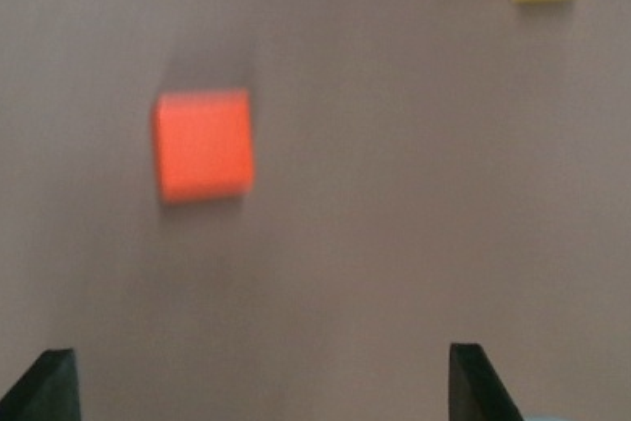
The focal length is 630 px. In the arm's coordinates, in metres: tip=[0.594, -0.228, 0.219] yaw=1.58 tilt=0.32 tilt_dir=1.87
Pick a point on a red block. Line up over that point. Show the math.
Red block: at (201, 128)
Spot straight below the gripper: (178, 225)
Error right in the image ≈ 0.010 m
Error up in the image ≈ 0.059 m
Image right, in the arm's axes = (cos(yaw), sin(yaw)) = (cos(1.58), sin(1.58)) = (-0.009, 1.000)
Image up, in the arm's axes = (-sin(yaw), cos(yaw)) = (-1.000, -0.009)
Move = error right × image right + error up × image up = 0.010 × (-0.009, 1.000) + 0.059 × (-1.000, -0.009) = (-0.059, 0.009) m
Target = tip + move = (0.594, -0.228) + (-0.059, 0.009) = (0.535, -0.219) m
Length of the move = √((-0.059)² + 0.009²) = 0.060 m
Lined up before moving (within 0.02 m)? 0.060 ≥ 0.02, so no
